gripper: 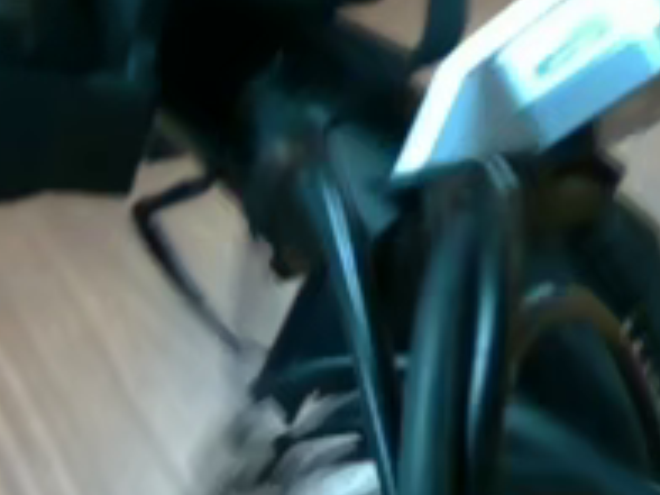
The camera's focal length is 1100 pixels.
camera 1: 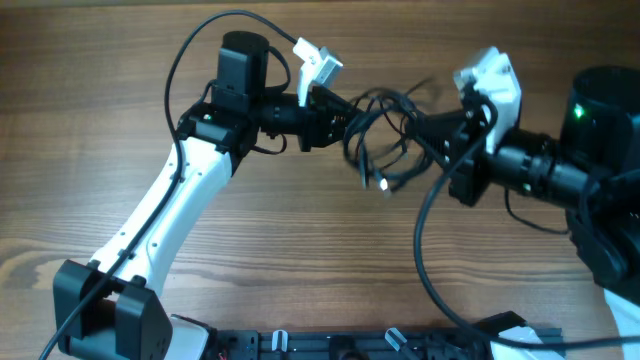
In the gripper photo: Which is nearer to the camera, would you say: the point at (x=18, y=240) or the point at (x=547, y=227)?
the point at (x=547, y=227)
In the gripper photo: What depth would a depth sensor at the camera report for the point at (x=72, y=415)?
around 0.689 meters
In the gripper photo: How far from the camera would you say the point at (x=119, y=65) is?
around 0.266 meters
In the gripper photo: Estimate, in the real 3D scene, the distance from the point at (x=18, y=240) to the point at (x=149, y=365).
around 0.173 meters
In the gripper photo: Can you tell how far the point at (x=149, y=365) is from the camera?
around 0.697 meters
